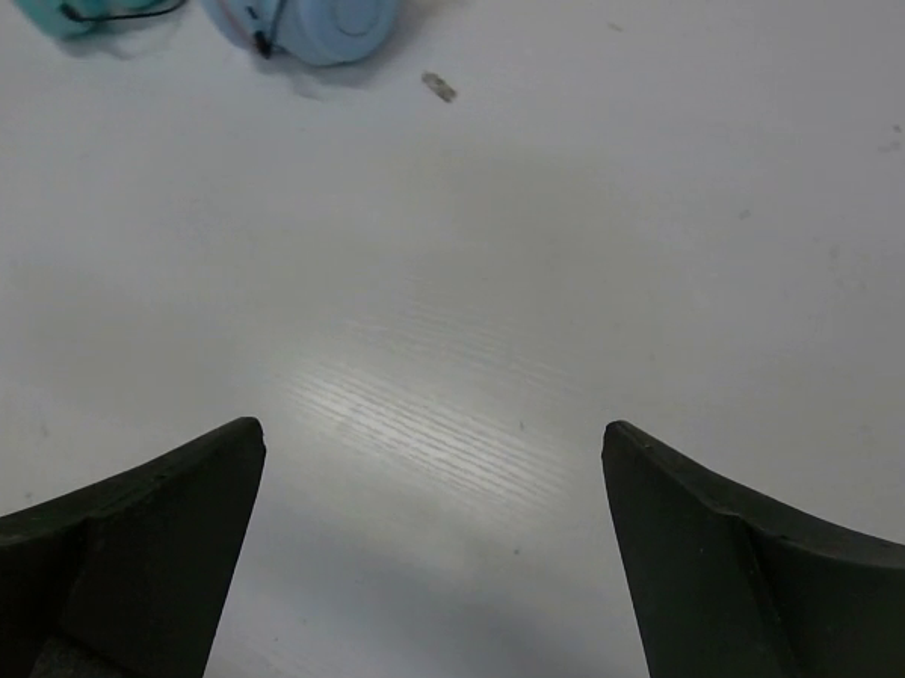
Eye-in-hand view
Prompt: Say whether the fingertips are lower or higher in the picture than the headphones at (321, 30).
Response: lower

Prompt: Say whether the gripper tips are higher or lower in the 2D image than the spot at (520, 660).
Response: higher

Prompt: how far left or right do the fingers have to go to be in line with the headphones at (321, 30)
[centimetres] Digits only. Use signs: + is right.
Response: -7.7

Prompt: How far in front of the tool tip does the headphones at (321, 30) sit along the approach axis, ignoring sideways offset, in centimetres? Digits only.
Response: 30.4

